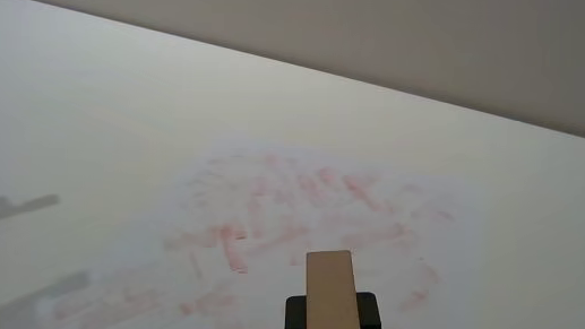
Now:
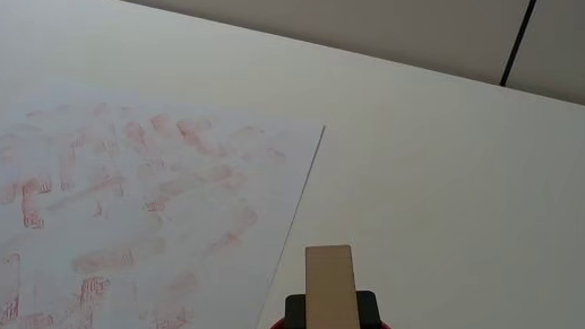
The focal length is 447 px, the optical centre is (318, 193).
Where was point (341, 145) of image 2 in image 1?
[501, 208]
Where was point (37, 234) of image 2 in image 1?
[244, 279]
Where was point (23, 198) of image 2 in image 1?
[224, 242]
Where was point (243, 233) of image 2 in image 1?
[429, 292]
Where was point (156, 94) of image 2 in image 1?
[317, 147]
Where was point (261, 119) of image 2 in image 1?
[419, 177]
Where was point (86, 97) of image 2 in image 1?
[256, 148]
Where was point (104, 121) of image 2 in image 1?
[277, 172]
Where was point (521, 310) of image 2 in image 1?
out of view
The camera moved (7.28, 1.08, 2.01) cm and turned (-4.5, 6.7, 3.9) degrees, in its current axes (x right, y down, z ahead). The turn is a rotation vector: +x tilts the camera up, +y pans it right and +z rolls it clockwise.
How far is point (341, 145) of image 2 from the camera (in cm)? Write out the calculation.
Match in image 1: (501, 208)
Lens distortion: small
With the camera's turn undone = (501, 208) rotated by (4.5, -6.7, -3.9) degrees = (442, 163)
Shift in x = 442 − 341 = 101 px
Pixels from centre = 442 − 318 = 124 px
Depth = (focal length × move right − pixels from centre × move ahead) ÷ shift = (447 × 7.28 − 124 × 2.01) ÷ 101 = (3254.16 − 249.24) ÷ 101 = 3004.92 ÷ 101 = 29.8 cm
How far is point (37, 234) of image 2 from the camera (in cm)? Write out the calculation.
Match in image 1: (244, 279)
Lens distortion: small
With the camera's turn undone = (244, 279) rotated by (4.5, -6.7, -3.9) degrees = (195, 251)
Shift in x = 195 − 37 = 158 px
Pixels from centre = 195 − 318 = -123 px
Depth = (focal length × move right − pixels from centre × move ahead) ÷ shift = (447 × 7.28 − (-123) × 2.01) ÷ 158 = (3254.16 − (-247.23)) ÷ 158 = 3501.39 ÷ 158 = 22.2 cm
